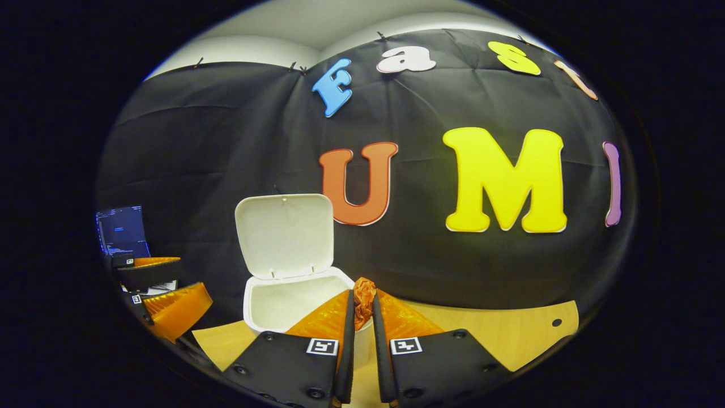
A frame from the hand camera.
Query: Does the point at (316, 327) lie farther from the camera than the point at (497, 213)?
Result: No.
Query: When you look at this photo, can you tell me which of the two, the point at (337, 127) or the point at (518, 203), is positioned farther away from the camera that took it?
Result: point at (337, 127)
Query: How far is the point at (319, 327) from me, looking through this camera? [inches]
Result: 3.1
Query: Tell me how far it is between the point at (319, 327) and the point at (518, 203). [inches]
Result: 20.1
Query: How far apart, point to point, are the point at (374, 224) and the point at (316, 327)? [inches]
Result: 20.5
